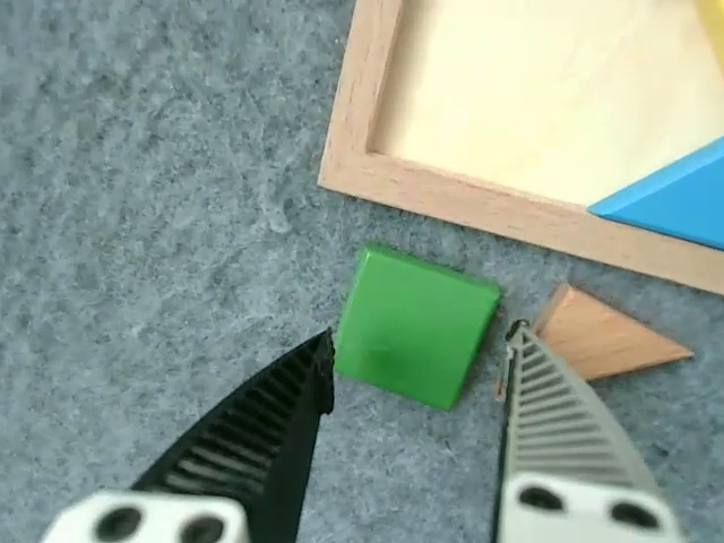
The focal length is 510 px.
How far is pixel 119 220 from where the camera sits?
139 mm

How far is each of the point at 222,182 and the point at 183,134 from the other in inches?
0.59

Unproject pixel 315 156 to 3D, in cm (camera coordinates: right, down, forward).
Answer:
(-1.2, -2.9, 12.7)

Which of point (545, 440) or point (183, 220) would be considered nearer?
point (545, 440)

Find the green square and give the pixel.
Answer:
[416, 327]

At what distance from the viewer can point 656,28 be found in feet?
0.353

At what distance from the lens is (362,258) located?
12.6 cm

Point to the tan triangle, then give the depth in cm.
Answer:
(605, 338), 12.3 cm

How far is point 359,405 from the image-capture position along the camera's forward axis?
148 millimetres

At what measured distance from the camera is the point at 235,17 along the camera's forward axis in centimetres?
11.9

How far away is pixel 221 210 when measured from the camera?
0.441 ft

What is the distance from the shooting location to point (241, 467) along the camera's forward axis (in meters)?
0.085

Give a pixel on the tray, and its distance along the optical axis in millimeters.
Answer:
[454, 199], 118 millimeters

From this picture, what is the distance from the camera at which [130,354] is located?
151mm

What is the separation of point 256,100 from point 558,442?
9.9cm

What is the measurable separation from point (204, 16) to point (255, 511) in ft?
0.352

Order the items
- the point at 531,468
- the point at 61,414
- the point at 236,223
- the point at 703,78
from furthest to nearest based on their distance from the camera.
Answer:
the point at 61,414 > the point at 236,223 > the point at 703,78 > the point at 531,468

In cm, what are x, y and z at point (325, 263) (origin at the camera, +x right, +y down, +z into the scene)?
(-1.0, -0.2, 13.6)

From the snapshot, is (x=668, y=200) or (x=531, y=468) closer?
(x=531, y=468)
